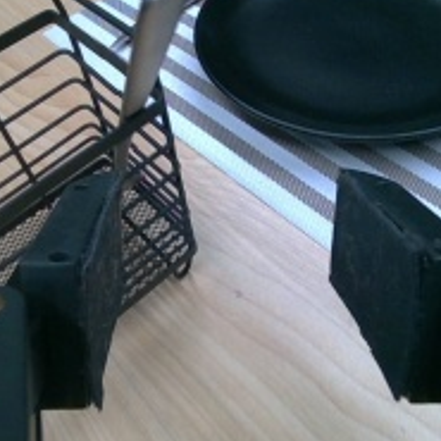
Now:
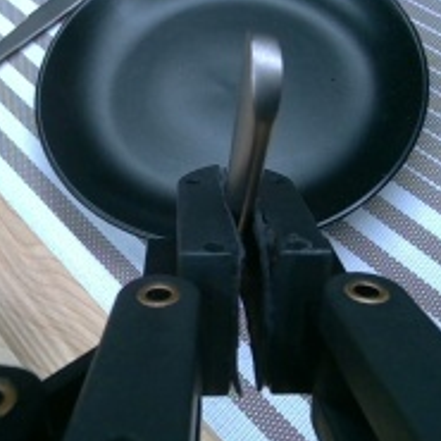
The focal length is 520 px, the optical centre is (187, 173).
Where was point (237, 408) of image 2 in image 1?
hidden
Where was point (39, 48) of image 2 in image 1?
[178, 22]
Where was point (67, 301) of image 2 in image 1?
[232, 198]
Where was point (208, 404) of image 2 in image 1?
hidden
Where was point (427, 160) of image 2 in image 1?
out of view
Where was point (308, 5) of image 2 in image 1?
out of view
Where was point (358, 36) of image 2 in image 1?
out of view
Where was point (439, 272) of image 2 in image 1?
out of view
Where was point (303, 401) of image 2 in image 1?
out of view
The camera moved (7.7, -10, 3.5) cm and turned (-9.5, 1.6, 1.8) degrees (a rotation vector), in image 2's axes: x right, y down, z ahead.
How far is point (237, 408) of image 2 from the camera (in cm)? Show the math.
In image 1: hidden, so can't triangulate
Depth ≈ 22.8 cm
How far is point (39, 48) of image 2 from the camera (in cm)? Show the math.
In image 1: (178, 22)
Lens distortion: small
Without the rotation = (178, 22) rotated by (9.5, -1.6, -1.8) degrees = (156, -77)
Shift in y = -77 - 48 = -125 px
Pixels from centre = -77 - 173 = -250 px
Depth = (focal length · move down - pixels from centre · move ahead) / shift = (520 · (-10) - (-250) · 3.5) / (-125) = (-5200 - (-875)) / (-125) = -4325 / (-125) = 34.6 cm
